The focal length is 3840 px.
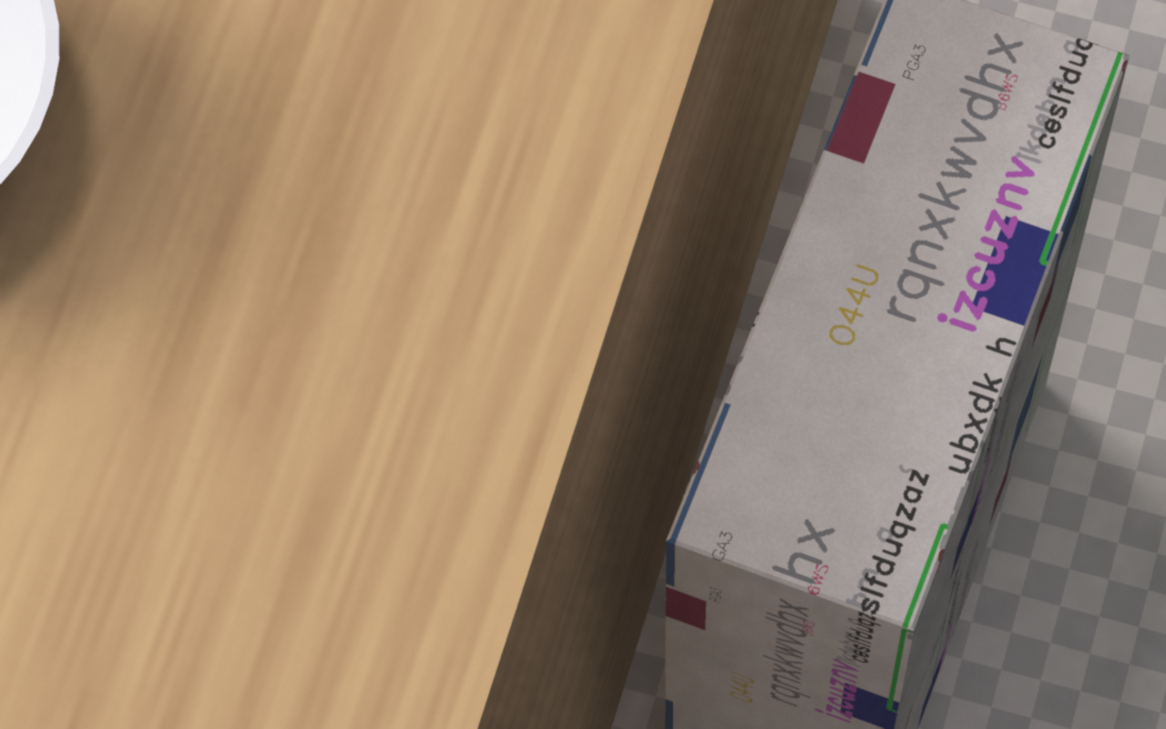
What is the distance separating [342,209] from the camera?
2.769 feet

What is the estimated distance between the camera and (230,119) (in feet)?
2.80

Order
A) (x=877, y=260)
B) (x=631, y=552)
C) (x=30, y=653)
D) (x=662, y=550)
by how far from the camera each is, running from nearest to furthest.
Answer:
(x=30, y=653), (x=877, y=260), (x=631, y=552), (x=662, y=550)

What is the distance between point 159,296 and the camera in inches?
32.95

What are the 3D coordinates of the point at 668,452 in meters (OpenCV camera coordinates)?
(0.023, 0.024, 1.035)

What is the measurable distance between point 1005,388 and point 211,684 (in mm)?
208

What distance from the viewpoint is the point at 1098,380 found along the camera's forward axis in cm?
112.5

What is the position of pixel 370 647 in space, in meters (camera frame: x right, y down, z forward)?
(-0.045, 0.059, 0.806)

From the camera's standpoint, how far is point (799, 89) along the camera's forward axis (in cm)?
112.7

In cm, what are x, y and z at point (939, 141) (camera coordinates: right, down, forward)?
(8.5, -5.3, 91.6)

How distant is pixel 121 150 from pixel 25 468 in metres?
0.08

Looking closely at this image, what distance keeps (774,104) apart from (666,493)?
112mm

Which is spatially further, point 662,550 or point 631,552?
point 662,550

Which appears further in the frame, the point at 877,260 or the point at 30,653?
the point at 877,260

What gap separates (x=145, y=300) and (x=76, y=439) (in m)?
0.04

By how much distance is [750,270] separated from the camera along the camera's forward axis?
1128 millimetres

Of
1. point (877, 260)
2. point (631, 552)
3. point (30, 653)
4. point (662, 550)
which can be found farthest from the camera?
point (662, 550)

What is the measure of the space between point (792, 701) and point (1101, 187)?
0.26 metres

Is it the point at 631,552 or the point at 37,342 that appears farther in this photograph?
the point at 631,552

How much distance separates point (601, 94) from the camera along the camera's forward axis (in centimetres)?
85.3

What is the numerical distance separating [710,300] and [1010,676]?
0.483 ft

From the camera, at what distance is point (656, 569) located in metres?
1.09

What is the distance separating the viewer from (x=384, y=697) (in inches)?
31.57
